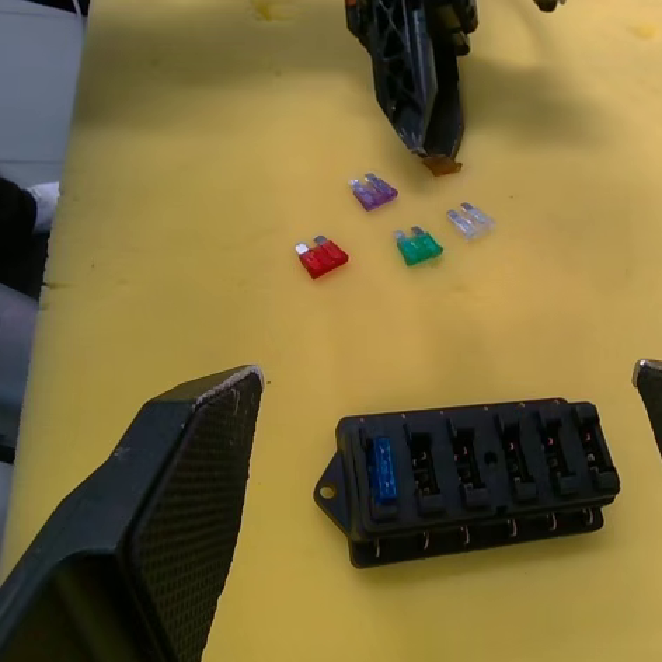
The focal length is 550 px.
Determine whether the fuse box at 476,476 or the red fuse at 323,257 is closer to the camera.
The fuse box.
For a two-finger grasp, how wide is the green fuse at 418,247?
1.8 cm.
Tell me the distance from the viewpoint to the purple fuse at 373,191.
26.2 cm.
